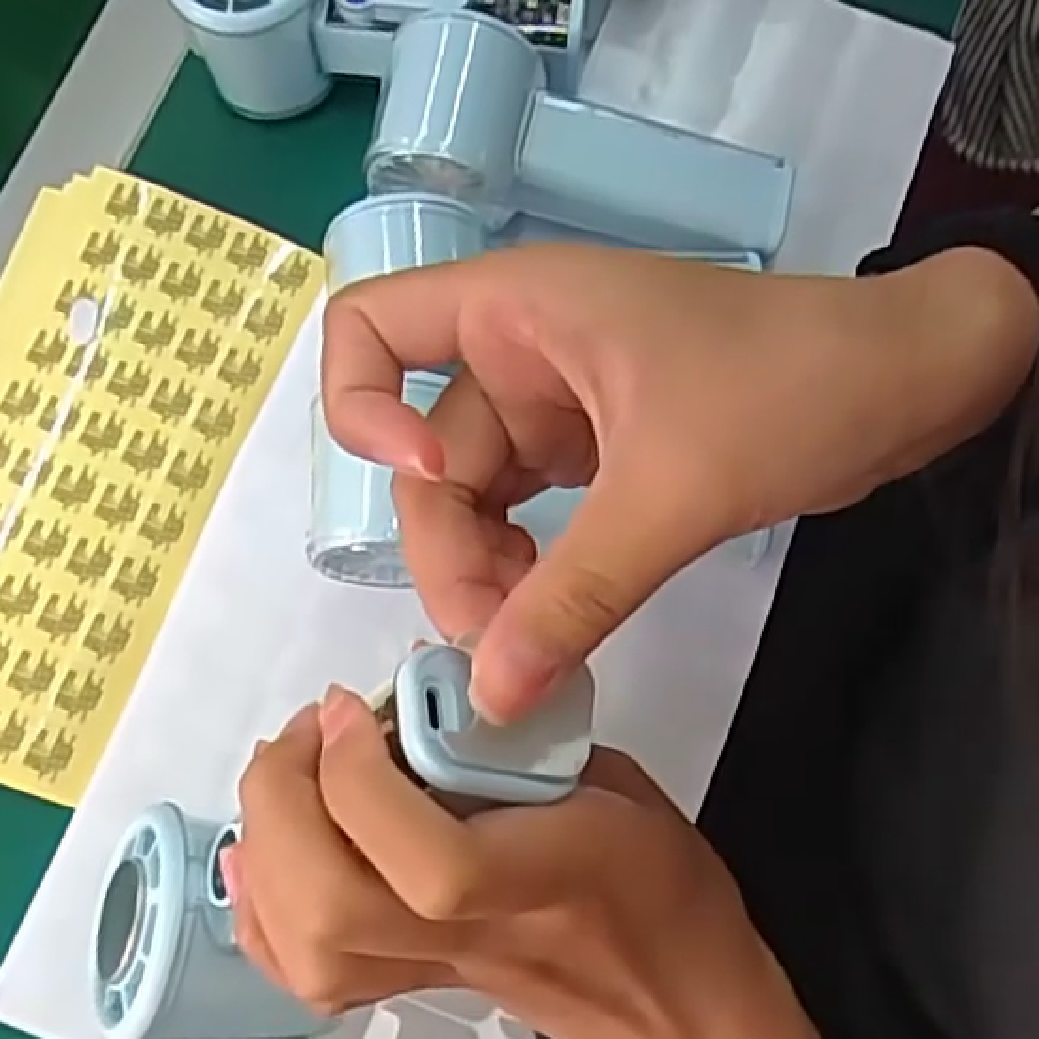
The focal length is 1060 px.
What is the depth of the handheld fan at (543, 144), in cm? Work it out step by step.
Endpoints: (379, 98), (793, 182)
Physical span ≈ 15.8 cm
Span in the image = √((793 - 379)² + (182 - 98)²) = 422 px
Depth = focal length · physical span / span in the image = 1060 · 15.8 / 422 = 39.7 cm
